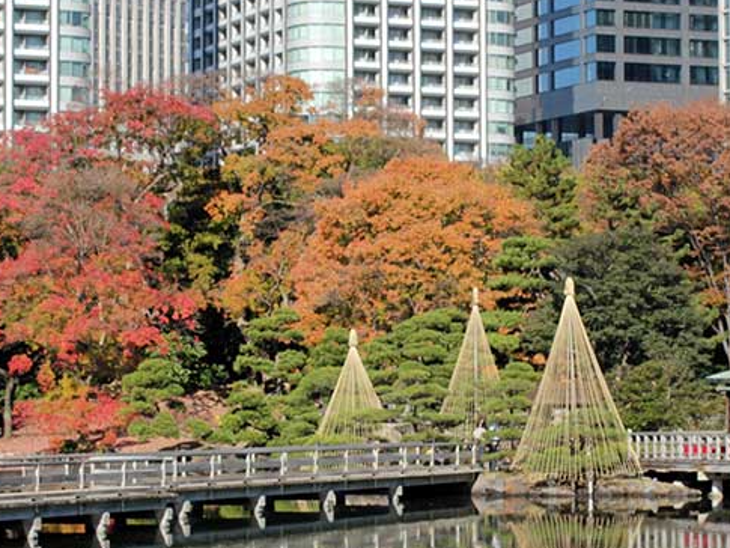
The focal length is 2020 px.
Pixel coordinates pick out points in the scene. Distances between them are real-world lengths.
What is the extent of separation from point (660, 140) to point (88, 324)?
76.6 feet

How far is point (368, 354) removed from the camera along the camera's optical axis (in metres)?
64.8

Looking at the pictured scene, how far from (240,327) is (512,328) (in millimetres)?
14011

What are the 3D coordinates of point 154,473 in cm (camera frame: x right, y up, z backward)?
(-541, -513, -5244)

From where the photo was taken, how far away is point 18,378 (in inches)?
3056

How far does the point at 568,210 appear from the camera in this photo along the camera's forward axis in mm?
76881

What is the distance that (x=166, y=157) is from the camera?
76839mm

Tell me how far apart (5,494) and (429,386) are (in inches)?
724

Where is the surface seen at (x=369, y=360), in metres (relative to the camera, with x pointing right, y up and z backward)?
(0.15, -2.77, -64.73)

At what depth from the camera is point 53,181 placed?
222 ft

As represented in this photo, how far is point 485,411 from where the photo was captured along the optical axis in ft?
204

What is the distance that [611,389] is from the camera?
64.5 meters

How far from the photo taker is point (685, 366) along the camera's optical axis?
66.6 m

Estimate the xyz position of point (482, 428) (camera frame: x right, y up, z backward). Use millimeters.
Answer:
(3658, -4805, -62750)

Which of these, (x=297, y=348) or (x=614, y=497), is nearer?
(x=614, y=497)

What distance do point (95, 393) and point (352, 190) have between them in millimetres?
11039

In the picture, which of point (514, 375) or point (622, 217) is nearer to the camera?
point (514, 375)

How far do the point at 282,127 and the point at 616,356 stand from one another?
1702cm

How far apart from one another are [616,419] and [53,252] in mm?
19571

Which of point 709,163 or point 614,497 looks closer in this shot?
point 614,497

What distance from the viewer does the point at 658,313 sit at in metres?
67.7
